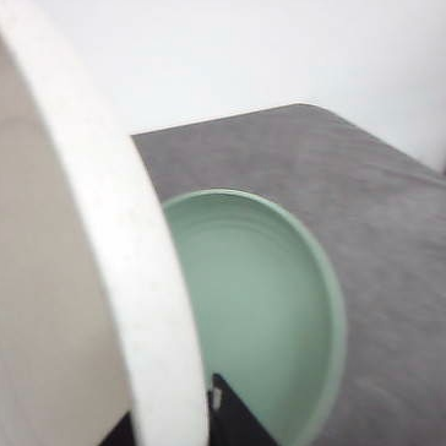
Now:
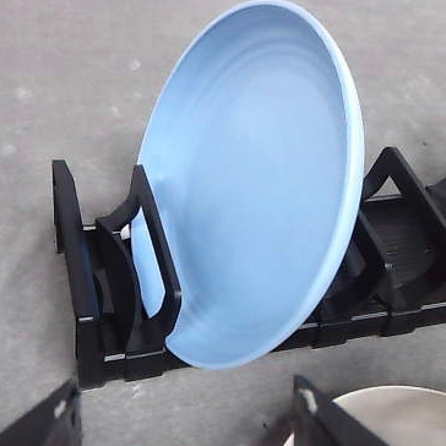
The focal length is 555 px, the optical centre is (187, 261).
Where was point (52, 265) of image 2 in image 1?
out of view
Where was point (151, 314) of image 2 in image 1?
out of view
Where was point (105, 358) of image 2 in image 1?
out of view
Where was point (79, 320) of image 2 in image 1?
out of view
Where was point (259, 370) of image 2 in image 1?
out of view
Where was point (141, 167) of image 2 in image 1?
out of view
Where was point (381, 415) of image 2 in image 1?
out of view
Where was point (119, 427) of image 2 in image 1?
out of view
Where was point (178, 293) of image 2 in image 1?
out of view
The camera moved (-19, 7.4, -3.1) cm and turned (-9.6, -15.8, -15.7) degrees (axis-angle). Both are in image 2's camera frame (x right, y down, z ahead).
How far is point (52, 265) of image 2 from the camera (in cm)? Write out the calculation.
Match in image 1: out of view, so can't triangulate
Estimated depth ≈ 39.6 cm
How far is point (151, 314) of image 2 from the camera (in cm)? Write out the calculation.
Match in image 1: out of view, so can't triangulate
Estimated depth ≈ 35.7 cm
